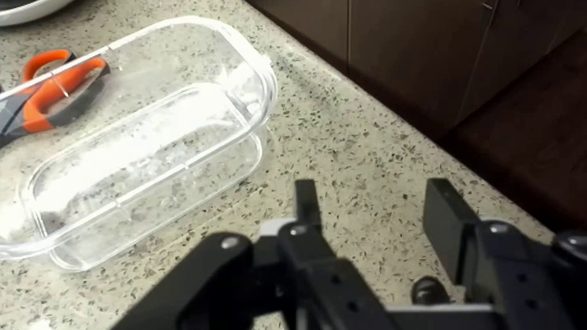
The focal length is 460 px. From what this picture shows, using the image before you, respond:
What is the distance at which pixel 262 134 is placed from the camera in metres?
0.348

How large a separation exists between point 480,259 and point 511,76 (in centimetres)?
128.9

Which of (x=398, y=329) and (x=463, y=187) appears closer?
(x=398, y=329)

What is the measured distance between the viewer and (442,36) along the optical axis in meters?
0.832

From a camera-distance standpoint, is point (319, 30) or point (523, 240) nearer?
point (523, 240)

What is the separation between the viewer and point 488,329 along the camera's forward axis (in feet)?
0.300

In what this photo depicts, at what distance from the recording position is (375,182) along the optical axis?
0.313 meters

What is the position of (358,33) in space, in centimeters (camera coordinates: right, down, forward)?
(9.3, -18.9, 65.5)

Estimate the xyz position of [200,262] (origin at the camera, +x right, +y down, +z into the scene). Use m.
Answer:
(-0.022, 0.024, 0.110)

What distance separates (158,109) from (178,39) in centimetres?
5.6

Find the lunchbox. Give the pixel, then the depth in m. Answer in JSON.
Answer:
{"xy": [108, 240], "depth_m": 0.303}

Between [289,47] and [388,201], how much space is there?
17.2 centimetres

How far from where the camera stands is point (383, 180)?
0.313 m

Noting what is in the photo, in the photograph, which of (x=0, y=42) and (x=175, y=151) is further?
(x=0, y=42)

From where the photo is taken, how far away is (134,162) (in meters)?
0.338

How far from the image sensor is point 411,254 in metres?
0.280

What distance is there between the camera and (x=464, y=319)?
0.094 m

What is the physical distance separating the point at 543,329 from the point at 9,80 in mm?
435
